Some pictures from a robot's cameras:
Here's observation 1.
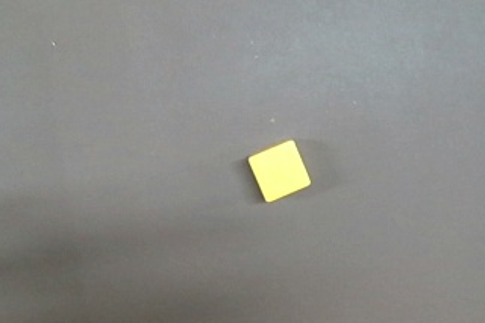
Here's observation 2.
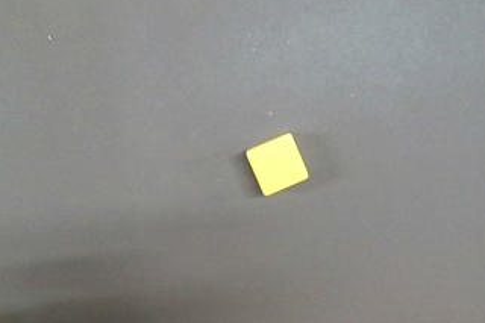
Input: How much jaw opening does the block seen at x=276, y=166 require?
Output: ~5.3 cm
